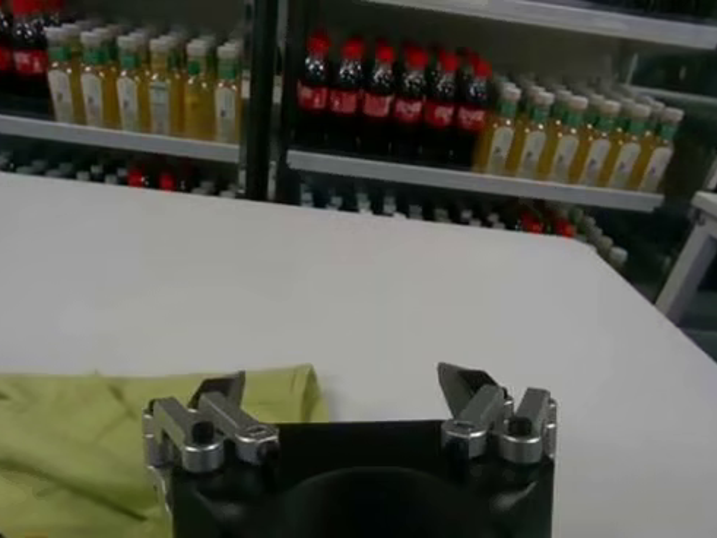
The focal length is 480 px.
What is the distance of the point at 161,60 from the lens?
3.299 feet

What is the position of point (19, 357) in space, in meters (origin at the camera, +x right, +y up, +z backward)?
(-0.231, -0.060, -0.311)

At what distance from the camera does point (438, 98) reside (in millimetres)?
1060

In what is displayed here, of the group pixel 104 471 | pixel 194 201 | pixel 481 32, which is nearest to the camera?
pixel 104 471

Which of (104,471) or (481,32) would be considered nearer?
(104,471)

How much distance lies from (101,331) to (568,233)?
1.115m

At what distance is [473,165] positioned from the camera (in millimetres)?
1138

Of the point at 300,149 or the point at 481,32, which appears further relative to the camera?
the point at 481,32

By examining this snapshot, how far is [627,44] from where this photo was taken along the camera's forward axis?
1.319 metres

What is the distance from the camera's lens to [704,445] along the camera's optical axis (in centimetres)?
34.1

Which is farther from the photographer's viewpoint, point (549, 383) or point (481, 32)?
point (481, 32)

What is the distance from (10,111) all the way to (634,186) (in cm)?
143.2

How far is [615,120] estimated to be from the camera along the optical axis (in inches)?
42.97

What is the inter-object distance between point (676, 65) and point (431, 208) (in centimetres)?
66.7

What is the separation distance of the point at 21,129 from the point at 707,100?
148.9 centimetres

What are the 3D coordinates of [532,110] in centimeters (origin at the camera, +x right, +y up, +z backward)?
(38.3, 35.0, -107.7)

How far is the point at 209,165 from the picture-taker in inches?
49.87

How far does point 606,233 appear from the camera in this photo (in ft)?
4.332

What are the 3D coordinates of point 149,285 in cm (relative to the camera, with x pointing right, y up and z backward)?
(-18.3, -1.5, -40.9)

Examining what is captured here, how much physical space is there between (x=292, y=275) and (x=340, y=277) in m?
0.047

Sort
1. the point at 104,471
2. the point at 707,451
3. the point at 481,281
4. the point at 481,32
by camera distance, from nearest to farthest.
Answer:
1. the point at 104,471
2. the point at 707,451
3. the point at 481,281
4. the point at 481,32

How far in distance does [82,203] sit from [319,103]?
0.636 metres

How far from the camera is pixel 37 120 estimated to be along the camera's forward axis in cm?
101.4
